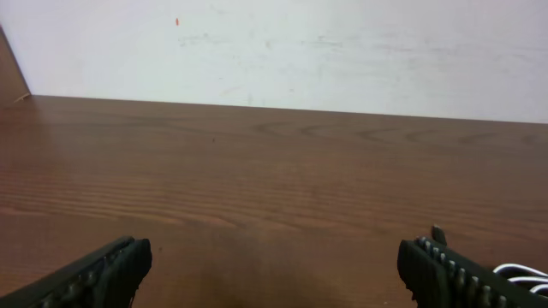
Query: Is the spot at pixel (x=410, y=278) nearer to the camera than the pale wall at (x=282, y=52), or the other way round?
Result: The spot at pixel (x=410, y=278)
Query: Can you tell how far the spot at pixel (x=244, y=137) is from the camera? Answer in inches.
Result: 19.6 inches
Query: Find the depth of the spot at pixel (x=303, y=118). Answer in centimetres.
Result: 57.8 centimetres
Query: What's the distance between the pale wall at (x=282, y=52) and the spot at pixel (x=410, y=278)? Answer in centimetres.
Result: 51.9 centimetres
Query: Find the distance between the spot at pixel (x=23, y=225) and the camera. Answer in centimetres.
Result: 30.4 centimetres
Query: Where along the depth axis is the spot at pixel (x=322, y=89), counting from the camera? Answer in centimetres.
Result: 58.0 centimetres
